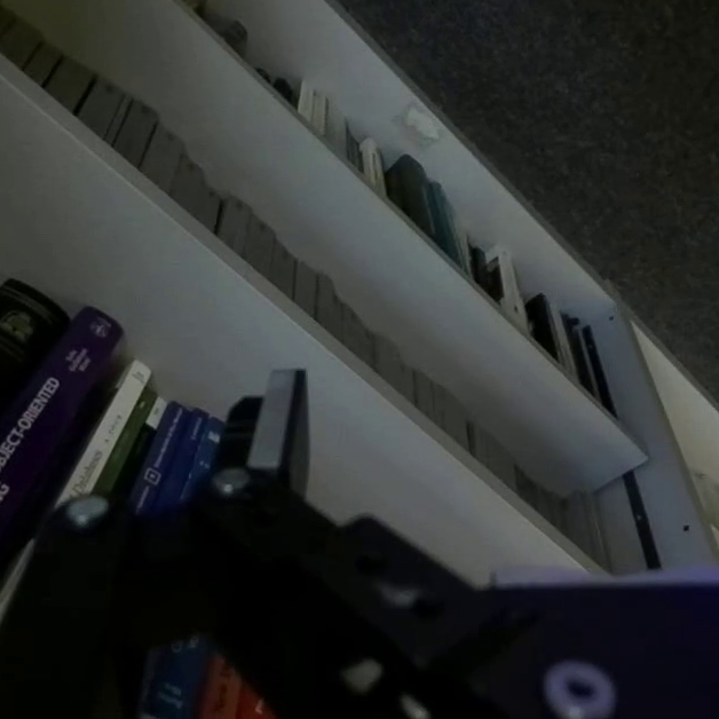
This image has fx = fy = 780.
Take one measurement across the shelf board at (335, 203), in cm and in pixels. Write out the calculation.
Real size ≈ 12.3 cm
Endpoints: (291, 251), (359, 178)
Apparent size = √((359 - 291)² + (251 - 178)²) = 100 px
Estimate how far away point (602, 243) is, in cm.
143.7
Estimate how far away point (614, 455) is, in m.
1.08
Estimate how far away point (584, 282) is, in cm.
139.8
